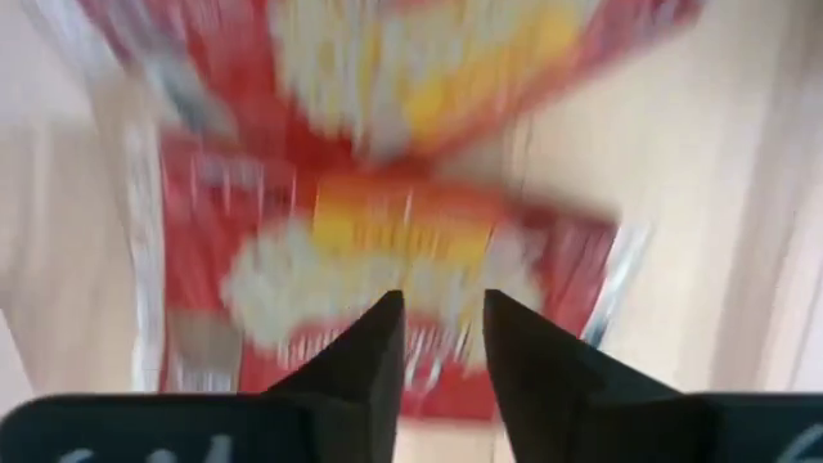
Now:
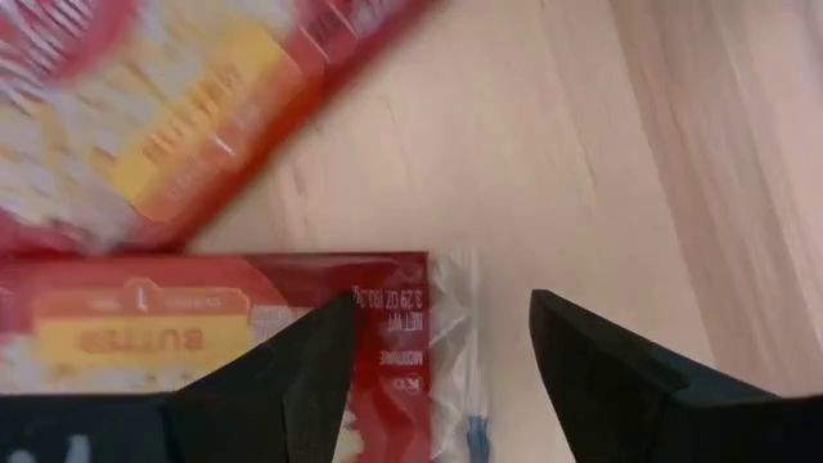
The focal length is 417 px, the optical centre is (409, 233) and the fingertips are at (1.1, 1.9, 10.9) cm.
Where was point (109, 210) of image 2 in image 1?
[389, 133]
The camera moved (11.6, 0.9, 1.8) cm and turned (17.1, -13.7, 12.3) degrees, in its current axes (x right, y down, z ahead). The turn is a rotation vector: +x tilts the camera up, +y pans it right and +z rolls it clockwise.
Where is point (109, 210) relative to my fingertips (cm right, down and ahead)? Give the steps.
Match in image 1: (389, 133)
Lens distortion: small
Corrected for the turn = (389, 133) rotated by (-17.1, 13.7, -12.3) degrees = (481, 254)
Parallax in x = 481 - 109 = 372 px
Pixels from centre = 481 - 409 = 72 px
Depth = (focal length × move right - pixels from centre × move ahead) / parallax = (417 × 11.6 - 72 × 1.8) / 372 = (4837.2 - 129.6) / 372 = 4707.6 / 372 = 12.7 cm
Right of the camera = (x - centre x) × depth / focal length = (109 - 409) × 12.7 / 417 = -9.1 cm
Down from the camera = (y - centre y) × depth / focal length = (210 - 233) × 12.7 / 417 = -0.7 cm
From the fingertips = (right, down, depth) - fingertips = (-9.1, -0.7, 12.7) - (1.1, 1.9, 10.9) = (-10.2, -2.6, 1.8) cm
Between the fingers? no
